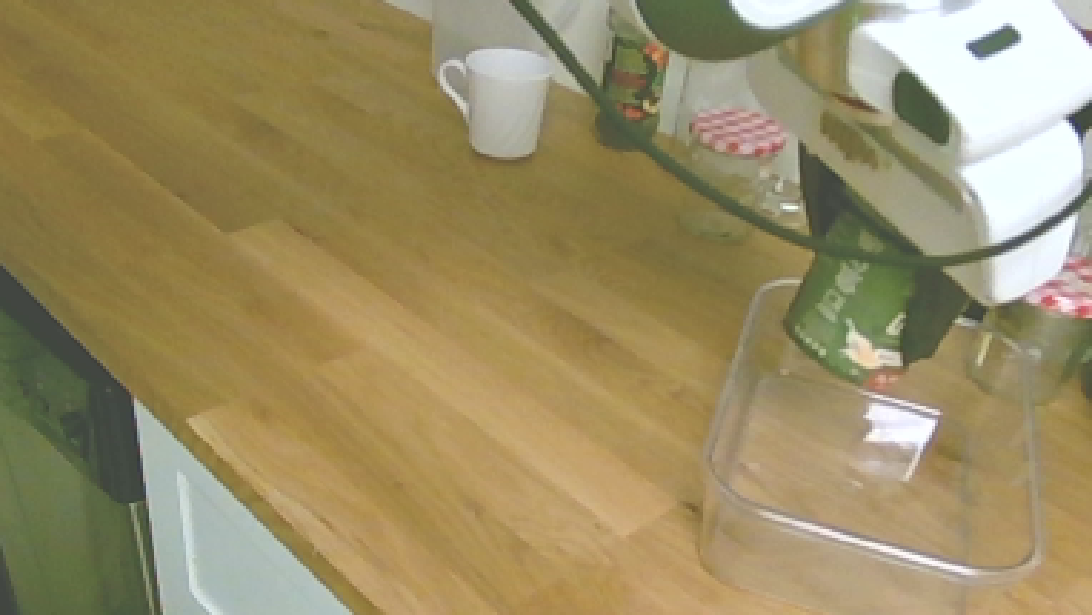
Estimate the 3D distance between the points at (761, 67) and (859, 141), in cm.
8.4
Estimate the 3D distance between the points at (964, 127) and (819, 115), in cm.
13.4
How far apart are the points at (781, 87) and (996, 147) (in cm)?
16.5
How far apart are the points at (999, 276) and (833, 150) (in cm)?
12.0
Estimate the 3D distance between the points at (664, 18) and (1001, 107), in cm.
13.8
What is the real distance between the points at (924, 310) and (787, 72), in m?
0.136
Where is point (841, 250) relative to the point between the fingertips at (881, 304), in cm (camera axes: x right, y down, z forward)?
-1.9, -3.2, 1.1
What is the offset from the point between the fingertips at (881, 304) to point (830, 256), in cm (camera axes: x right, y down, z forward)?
-2.5, -2.8, 1.0
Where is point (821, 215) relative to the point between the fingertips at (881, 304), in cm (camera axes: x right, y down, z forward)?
-3.5, -4.8, -0.7
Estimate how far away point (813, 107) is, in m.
0.549
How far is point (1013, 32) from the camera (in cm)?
43.0
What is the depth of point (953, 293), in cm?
54.5
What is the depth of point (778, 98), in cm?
57.8
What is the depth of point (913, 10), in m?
0.429
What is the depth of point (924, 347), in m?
0.583
